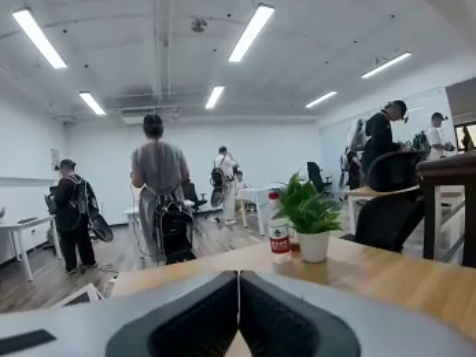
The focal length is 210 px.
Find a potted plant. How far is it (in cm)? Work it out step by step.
Pixel: (313, 216)
Endpoints: (279, 199), (328, 237)
Apparent size = sqrt((328 - 279)^2 + (237 - 199)^2) = 62 px
True size: about 18.5 cm
Distance from the camera = focal length * true size / apparent size = 210 * 18.5 / 62 = 62.7 cm
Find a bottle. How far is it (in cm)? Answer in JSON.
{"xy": [280, 242], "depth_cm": 60.7}
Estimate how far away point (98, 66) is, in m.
3.326
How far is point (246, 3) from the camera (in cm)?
276.0
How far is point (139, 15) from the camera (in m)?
2.352
